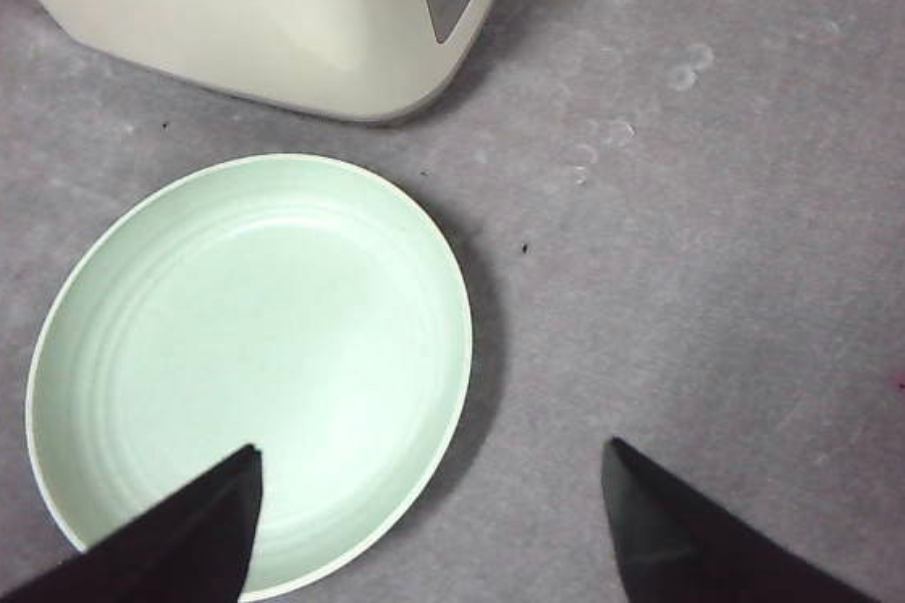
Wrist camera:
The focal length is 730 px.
- mint-green plate in view: yes
